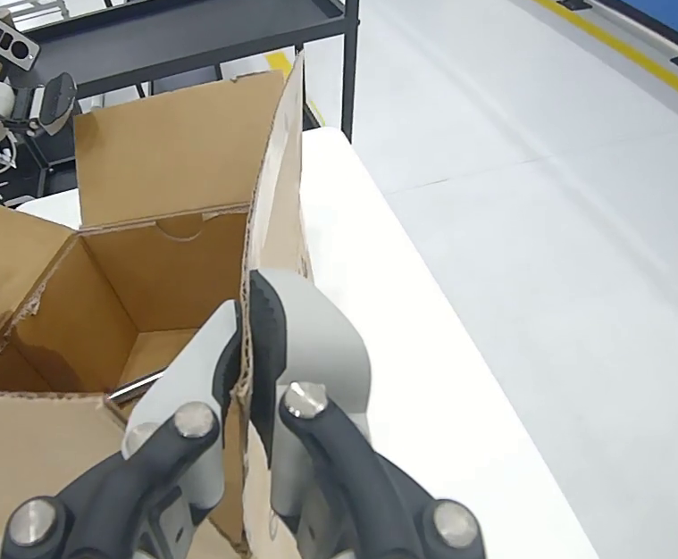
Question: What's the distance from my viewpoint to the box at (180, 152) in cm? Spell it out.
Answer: thirty-eight centimetres

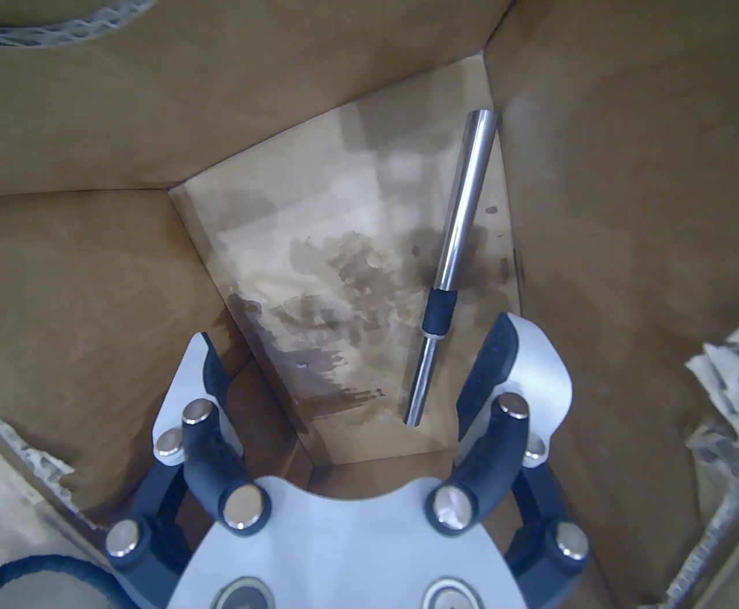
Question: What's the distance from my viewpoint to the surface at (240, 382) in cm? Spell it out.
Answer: twenty-two centimetres

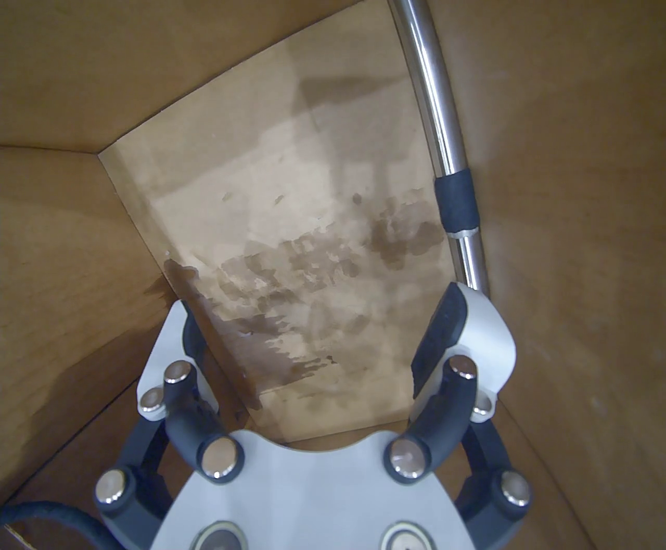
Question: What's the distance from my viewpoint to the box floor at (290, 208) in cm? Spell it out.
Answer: seventeen centimetres

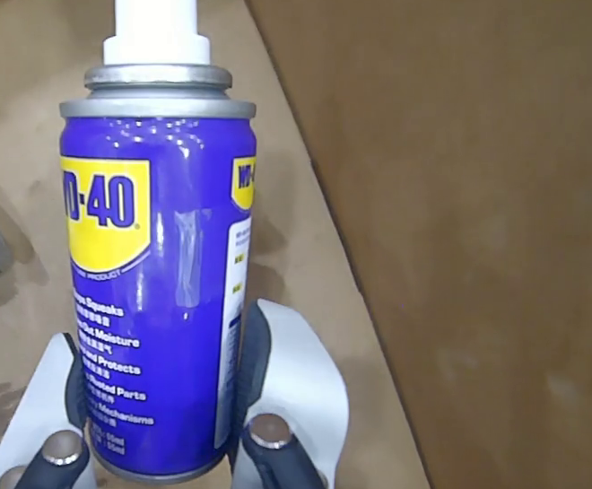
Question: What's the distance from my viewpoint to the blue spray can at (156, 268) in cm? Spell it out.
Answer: eight centimetres

